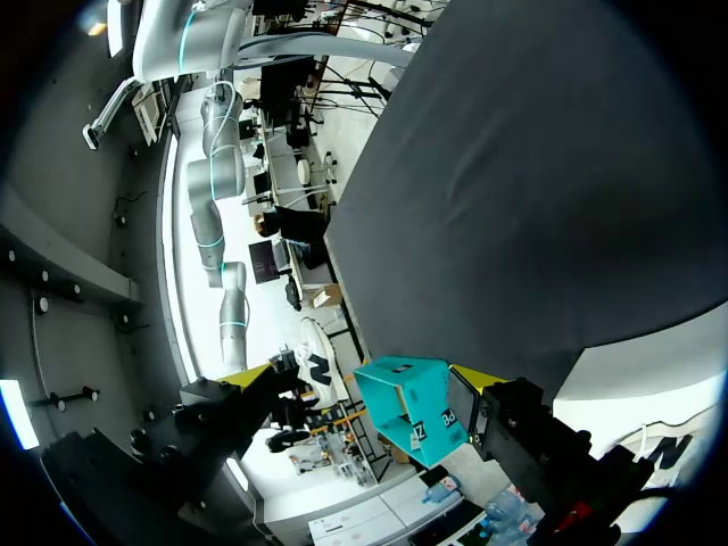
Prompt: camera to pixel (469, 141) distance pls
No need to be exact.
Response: Maybe 36 centimeters.

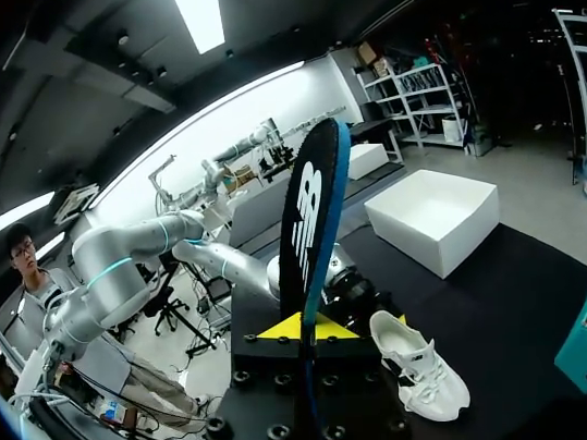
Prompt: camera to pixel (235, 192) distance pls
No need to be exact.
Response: Maybe 443 centimeters.

